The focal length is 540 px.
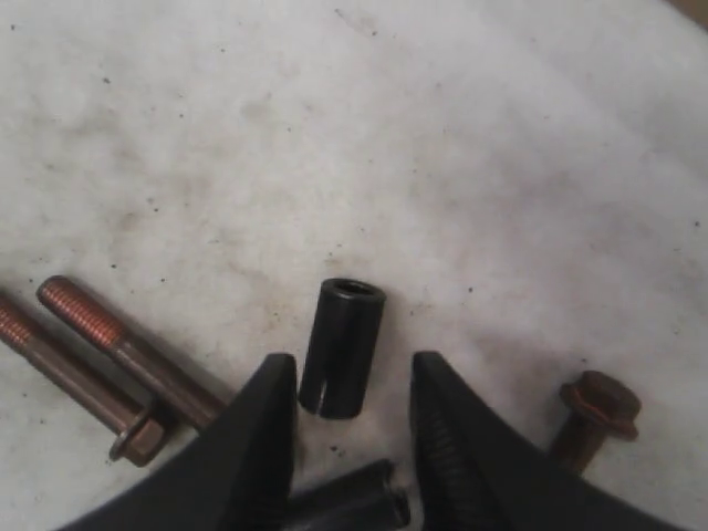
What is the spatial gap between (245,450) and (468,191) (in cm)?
9.5

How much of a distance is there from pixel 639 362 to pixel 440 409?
85 mm

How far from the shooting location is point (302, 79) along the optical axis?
14.8 centimetres

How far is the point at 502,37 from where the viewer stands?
143mm

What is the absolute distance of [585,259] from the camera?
14.7cm

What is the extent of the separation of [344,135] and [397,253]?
0.118 feet

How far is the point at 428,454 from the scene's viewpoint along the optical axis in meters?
0.101

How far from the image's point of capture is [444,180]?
0.486ft

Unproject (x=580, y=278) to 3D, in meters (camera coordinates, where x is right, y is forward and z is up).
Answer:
(0.061, 0.148, -0.010)

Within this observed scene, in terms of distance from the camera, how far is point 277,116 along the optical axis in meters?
0.150

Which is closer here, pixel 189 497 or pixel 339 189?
pixel 189 497

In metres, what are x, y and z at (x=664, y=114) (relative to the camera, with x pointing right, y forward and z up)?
(0.080, 0.141, 0.033)

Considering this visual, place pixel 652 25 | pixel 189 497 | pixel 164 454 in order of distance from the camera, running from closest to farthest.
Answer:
pixel 189 497 < pixel 652 25 < pixel 164 454

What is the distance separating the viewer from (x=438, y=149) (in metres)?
0.147

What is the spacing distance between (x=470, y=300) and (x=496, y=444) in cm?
7.3

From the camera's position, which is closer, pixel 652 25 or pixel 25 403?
pixel 652 25

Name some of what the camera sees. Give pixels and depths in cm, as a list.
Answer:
- white cloth [498,166]: 14.6 cm
- black sleeve [343,332]: 14.0 cm

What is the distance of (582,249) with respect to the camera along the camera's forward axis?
5.78 inches
